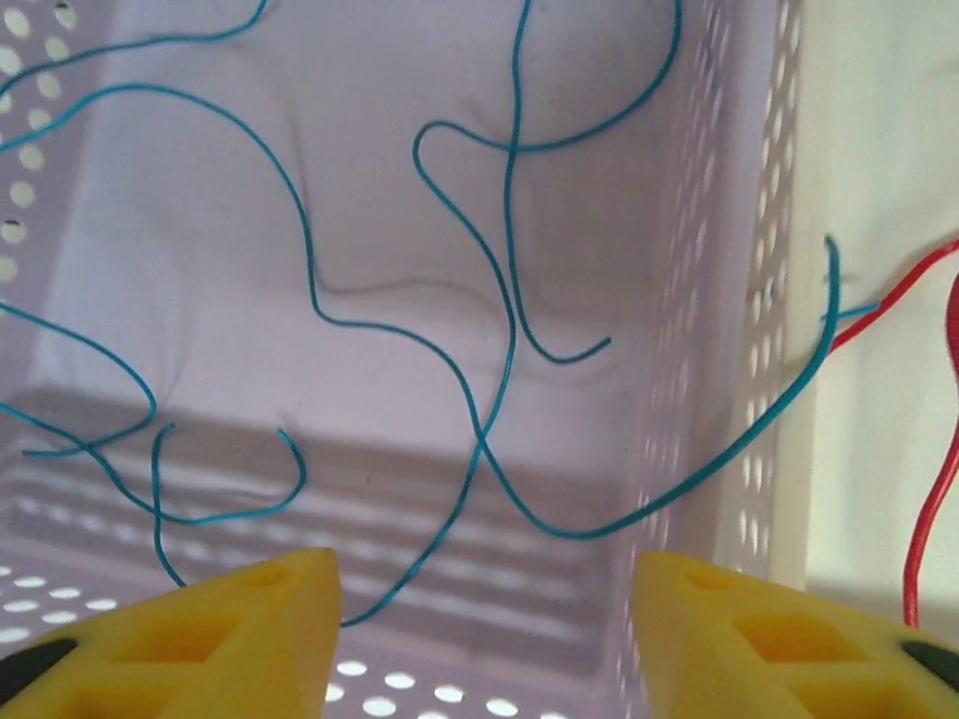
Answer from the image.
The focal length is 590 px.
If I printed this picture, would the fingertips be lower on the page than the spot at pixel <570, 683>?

No.

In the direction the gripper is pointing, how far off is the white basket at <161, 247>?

156 mm along the approach axis.

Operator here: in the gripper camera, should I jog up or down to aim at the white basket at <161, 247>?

In the picture, up.

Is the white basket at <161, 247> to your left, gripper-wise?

Yes.

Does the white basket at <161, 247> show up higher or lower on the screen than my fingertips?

The white basket at <161, 247> is higher in the shot.

